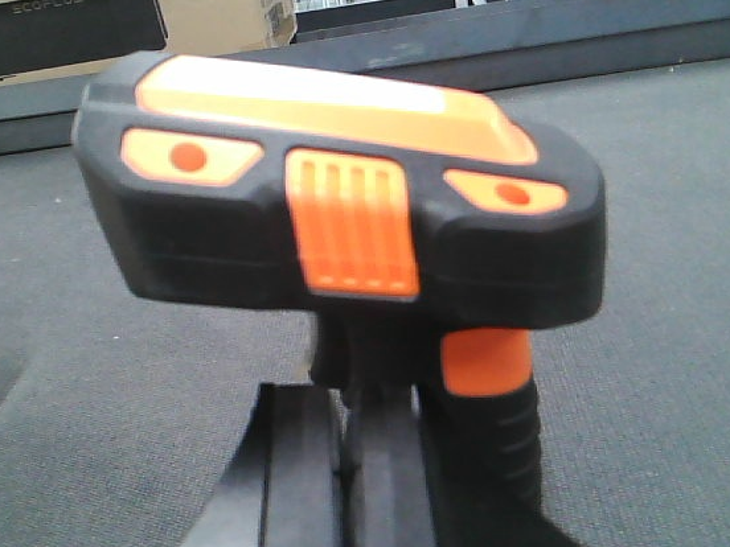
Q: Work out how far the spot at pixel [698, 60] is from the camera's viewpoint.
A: Roughly 68.1 cm from the viewpoint.
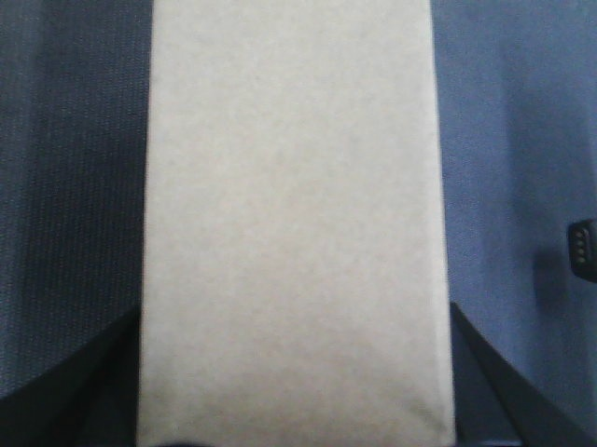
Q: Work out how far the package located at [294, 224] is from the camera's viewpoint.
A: Roughly 7.9 cm from the viewpoint.
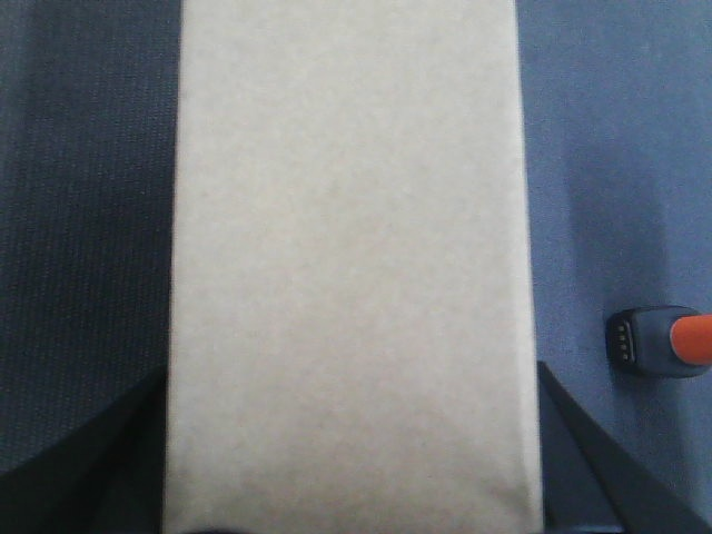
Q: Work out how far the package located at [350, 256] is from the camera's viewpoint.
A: Roughly 7.9 cm from the viewpoint.
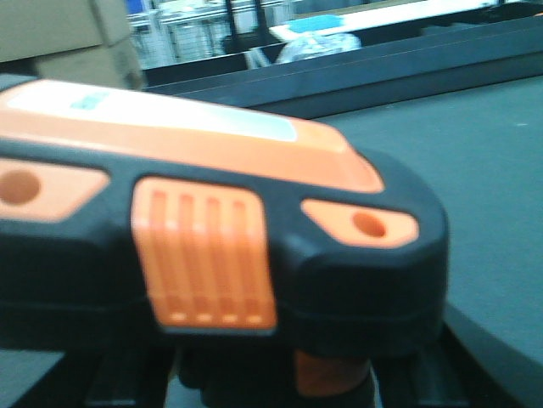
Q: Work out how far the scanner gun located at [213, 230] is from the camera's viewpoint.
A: Roughly 6.2 cm from the viewpoint.
